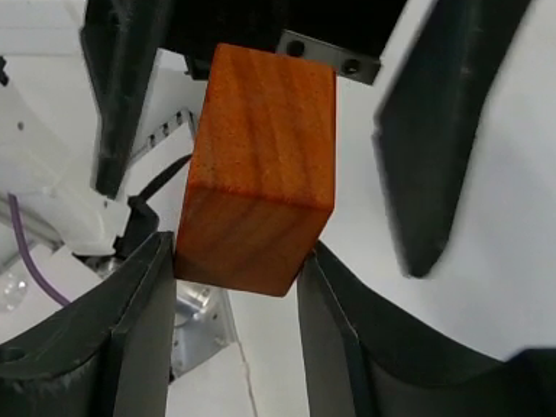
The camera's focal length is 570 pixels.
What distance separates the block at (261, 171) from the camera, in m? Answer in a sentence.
The block at (261, 171) has a depth from the camera of 0.113 meters.

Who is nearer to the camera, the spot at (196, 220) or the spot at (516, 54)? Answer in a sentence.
In the depth comparison of the spot at (196, 220) and the spot at (516, 54), the closer one is the spot at (196, 220).

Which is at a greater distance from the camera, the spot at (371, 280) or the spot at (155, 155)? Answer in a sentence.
Of the spot at (371, 280) and the spot at (155, 155), the one farther from the camera is the spot at (155, 155).

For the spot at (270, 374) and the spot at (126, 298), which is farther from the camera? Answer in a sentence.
Comparing how far the spot at (270, 374) and the spot at (126, 298) are from the camera, the farther is the spot at (270, 374).

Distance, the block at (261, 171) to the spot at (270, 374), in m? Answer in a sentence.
The block at (261, 171) and the spot at (270, 374) sit about 0.475 meters from each other.

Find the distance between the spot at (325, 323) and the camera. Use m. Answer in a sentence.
The estimated depth of the spot at (325, 323) from the camera is 0.099 meters.

